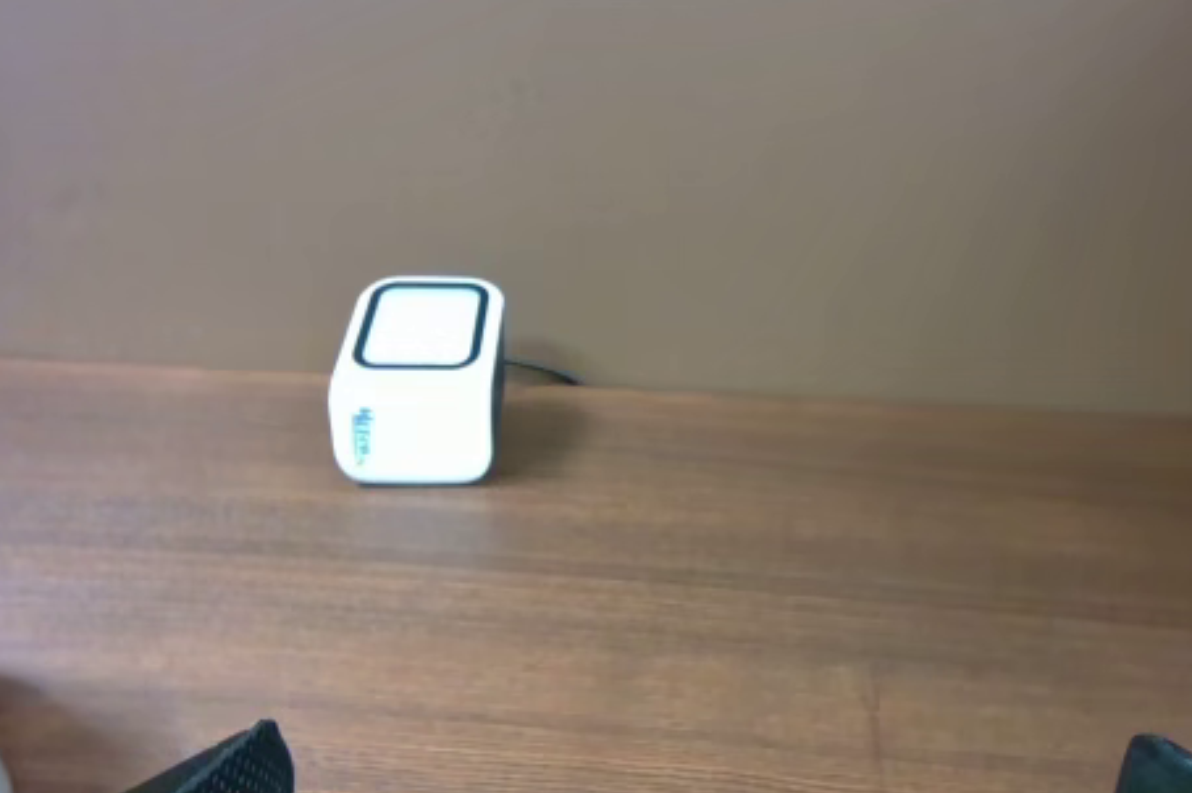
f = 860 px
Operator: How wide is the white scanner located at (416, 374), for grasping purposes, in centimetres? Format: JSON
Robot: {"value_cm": 9}
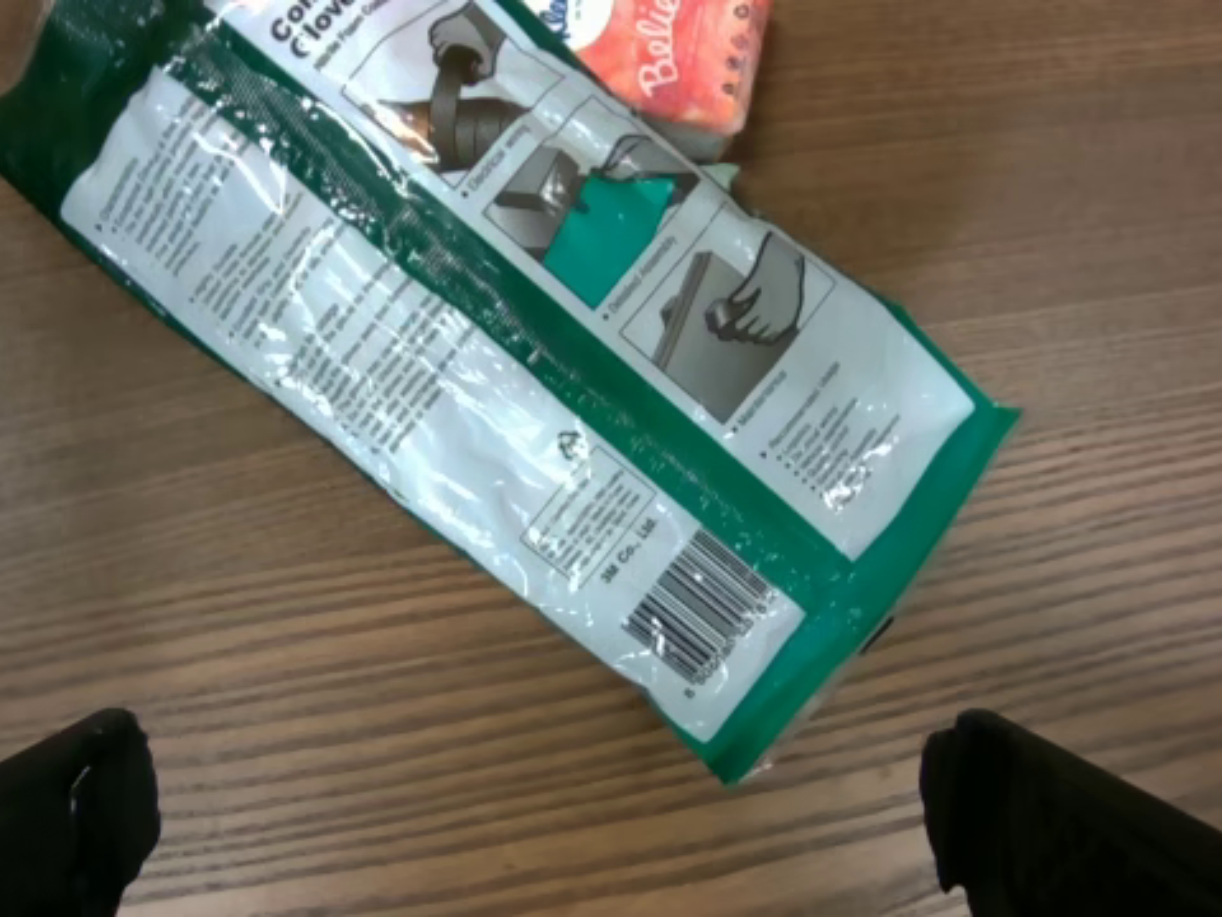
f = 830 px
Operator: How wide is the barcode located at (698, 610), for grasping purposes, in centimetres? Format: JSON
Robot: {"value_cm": 4}
